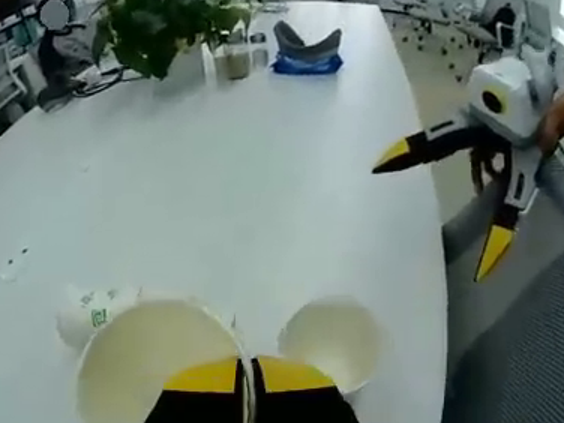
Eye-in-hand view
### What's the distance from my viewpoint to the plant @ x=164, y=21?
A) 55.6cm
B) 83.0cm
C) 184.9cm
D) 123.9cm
A)

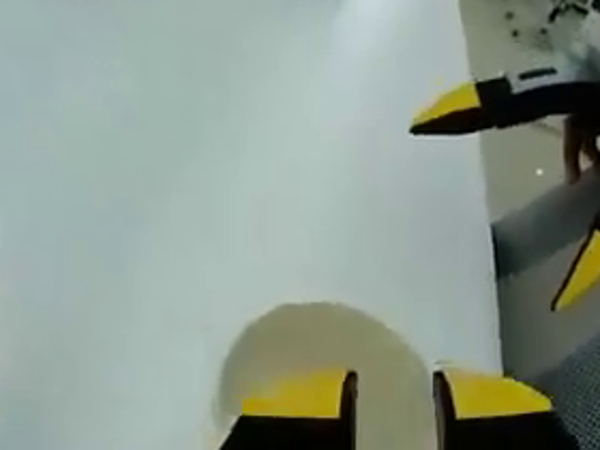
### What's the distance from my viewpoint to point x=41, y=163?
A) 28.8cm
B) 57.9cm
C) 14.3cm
A)

